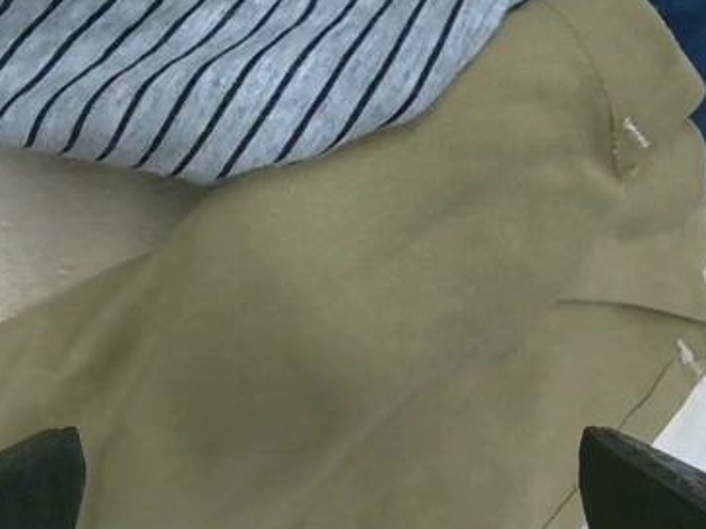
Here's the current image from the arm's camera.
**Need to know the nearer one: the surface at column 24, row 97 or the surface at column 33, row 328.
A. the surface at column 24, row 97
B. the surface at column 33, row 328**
A

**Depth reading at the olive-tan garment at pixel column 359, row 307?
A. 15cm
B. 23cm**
A

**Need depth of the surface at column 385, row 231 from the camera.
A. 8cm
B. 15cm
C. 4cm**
B

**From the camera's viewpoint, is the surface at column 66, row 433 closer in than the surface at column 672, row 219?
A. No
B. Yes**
B

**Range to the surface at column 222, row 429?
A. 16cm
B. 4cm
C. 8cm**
A

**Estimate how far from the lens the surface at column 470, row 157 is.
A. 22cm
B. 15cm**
B

